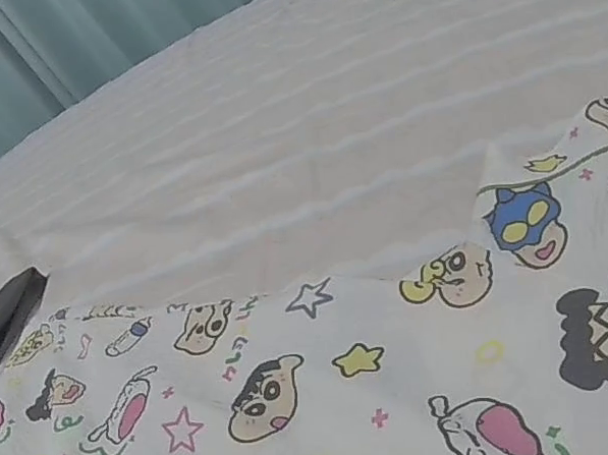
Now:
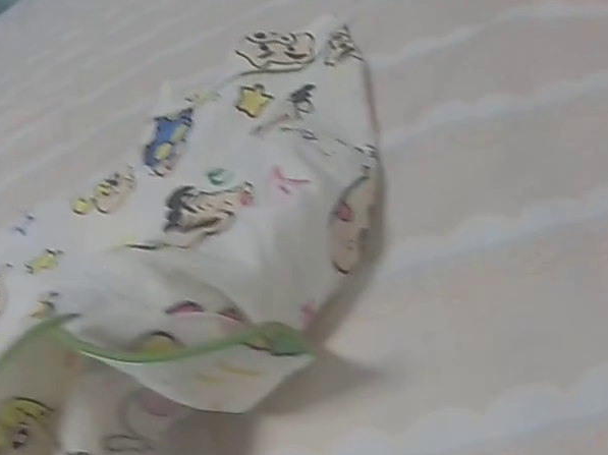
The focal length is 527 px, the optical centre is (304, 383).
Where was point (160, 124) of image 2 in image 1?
[502, 196]
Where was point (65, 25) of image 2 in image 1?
[257, 66]
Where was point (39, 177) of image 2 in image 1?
[296, 239]
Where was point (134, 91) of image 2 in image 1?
[409, 146]
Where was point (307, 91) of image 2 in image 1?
out of view
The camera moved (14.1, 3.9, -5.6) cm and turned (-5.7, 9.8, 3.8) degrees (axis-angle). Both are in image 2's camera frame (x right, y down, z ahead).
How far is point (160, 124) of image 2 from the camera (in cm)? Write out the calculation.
Same point in image 1: (502, 196)
Lens distortion: too large to triangulate
Estimated depth ≈ 30.4 cm
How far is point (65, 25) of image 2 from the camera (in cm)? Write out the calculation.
Same point in image 1: (257, 66)
Lens distortion: too large to triangulate
Estimated depth ≈ 60.4 cm
